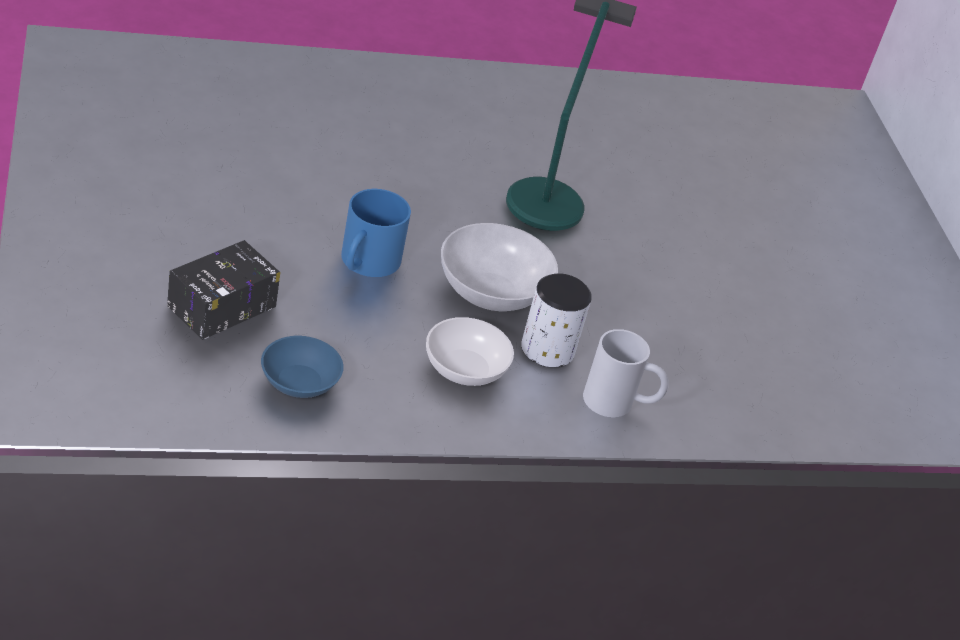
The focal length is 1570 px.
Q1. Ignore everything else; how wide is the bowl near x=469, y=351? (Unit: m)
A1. roughly 0.1 meters

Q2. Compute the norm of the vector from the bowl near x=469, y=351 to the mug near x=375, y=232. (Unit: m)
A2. About 0.2 meters, straight-line.

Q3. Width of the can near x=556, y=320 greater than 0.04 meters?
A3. yes

